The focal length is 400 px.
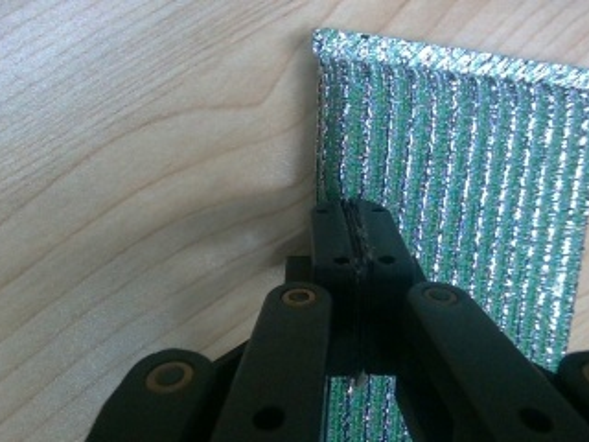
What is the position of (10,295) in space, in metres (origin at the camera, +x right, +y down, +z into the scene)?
(-0.074, 0.019, 0.106)

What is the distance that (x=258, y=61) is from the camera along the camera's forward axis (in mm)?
110

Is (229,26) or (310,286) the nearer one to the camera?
(310,286)

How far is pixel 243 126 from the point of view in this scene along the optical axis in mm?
112

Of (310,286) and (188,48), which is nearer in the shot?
(310,286)

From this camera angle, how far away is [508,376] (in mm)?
54

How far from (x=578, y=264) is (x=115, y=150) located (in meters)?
0.143

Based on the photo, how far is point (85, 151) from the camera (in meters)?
0.105

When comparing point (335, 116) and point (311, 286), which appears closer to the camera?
point (311, 286)

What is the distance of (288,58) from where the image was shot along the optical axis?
4.37 inches

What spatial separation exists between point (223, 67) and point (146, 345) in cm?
8.1

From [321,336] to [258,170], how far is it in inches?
2.43

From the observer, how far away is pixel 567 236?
0.396 feet

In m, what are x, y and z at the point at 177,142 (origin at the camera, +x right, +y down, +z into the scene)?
(-0.031, -0.021, 0.109)

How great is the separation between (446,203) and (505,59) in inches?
1.64

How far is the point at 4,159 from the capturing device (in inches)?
3.98

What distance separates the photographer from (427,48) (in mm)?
97

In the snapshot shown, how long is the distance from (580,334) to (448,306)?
0.385ft

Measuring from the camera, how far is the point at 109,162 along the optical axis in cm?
10.6

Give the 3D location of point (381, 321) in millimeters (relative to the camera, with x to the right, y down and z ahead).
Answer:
(18, 20, 81)
